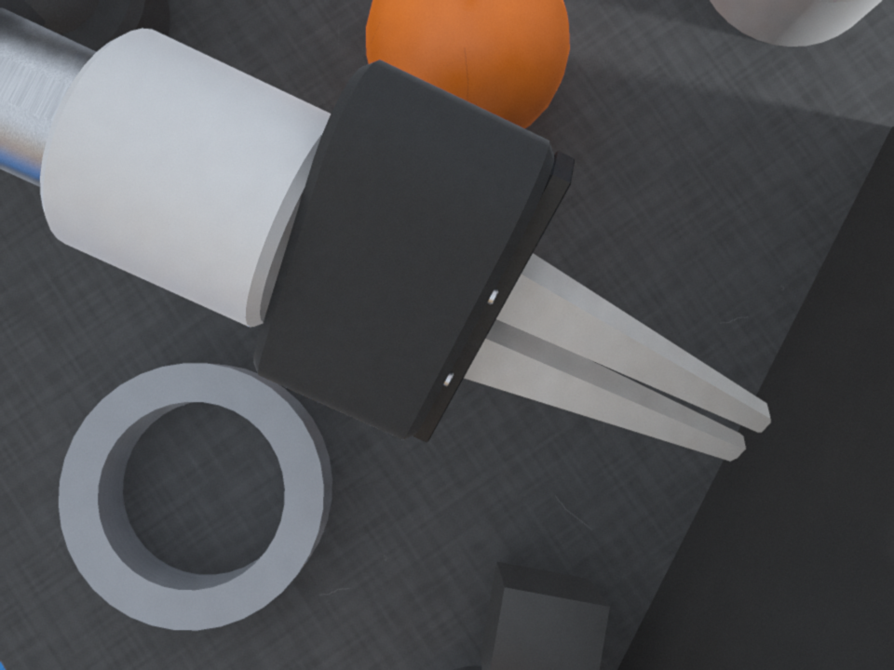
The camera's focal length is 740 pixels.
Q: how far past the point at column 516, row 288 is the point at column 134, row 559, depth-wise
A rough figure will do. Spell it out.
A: Nine centimetres.
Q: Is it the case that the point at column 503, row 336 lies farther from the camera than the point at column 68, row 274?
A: No.
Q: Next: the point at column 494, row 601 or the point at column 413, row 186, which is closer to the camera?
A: The point at column 413, row 186.
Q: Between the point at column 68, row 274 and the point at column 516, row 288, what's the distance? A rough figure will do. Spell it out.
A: Twenty-two centimetres.
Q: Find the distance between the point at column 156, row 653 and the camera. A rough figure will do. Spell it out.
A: Thirty-two centimetres.
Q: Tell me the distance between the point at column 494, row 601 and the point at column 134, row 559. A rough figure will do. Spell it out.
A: Fifteen centimetres.
